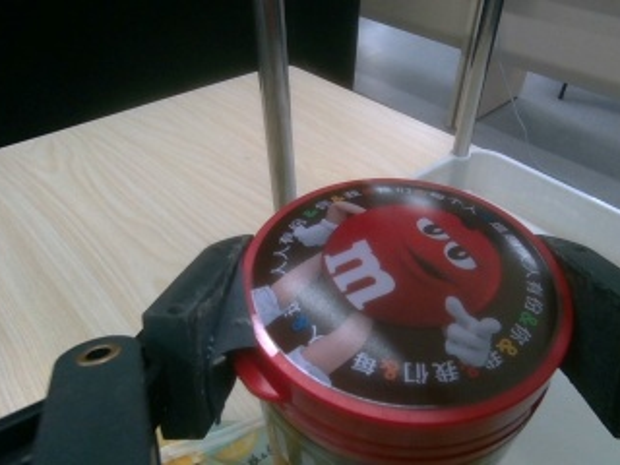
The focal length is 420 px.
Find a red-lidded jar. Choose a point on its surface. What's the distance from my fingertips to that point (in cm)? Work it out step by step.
Where the fingertips would meet: pixel (387, 256), depth ≈ 11.2 cm
Red-lidded jar: pixel (409, 297), depth ≈ 7.7 cm
Ahead = object depth - fingertip depth = 7.7 - 11.2 = -3.5 cm
Right of the fingertips ≈ 0.1 cm
Down from the fingertips ≈ 0.5 cm
Straight-line distance = √(ahead² + right² + down²) = √((-3.5)² + 0.1² + 0.5²) = 3.5 cm
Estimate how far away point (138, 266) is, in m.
0.321
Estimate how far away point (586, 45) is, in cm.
141.6
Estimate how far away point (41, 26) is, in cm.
59.2
